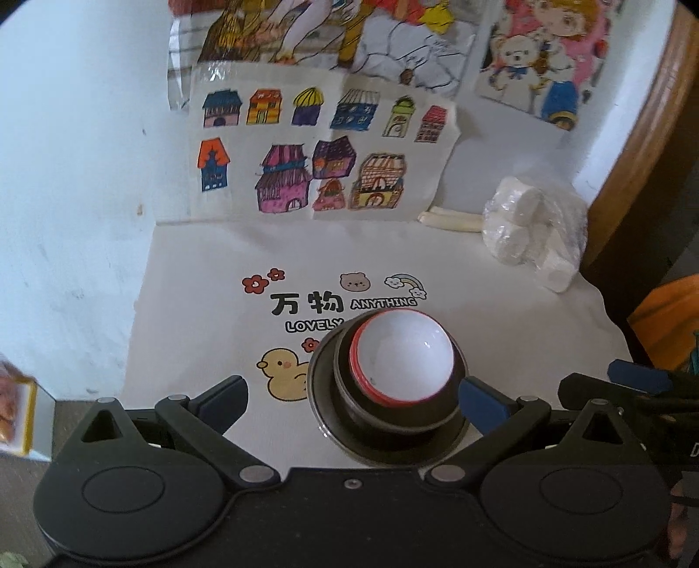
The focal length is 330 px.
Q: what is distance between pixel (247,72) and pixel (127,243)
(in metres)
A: 0.320 meters
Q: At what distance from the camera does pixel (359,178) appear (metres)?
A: 0.464 meters
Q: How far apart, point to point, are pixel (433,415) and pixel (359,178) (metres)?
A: 0.351 meters
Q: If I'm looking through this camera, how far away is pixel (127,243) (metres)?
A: 0.425 meters
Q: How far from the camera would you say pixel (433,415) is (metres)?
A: 0.265 meters
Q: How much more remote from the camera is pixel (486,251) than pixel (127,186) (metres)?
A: 0.181 meters
